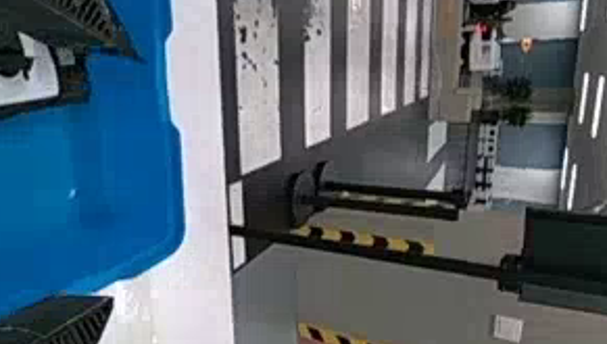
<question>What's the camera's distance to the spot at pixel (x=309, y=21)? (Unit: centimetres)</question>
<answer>262.7 cm, roughly.</answer>
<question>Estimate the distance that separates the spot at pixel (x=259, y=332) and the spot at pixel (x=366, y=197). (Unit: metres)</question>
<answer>About 1.388 m apart.</answer>
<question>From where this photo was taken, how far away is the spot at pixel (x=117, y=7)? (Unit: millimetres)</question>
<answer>Around 385 mm.</answer>
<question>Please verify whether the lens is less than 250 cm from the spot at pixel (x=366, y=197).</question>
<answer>Nope.</answer>
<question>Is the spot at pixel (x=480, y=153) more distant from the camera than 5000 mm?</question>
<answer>Yep.</answer>
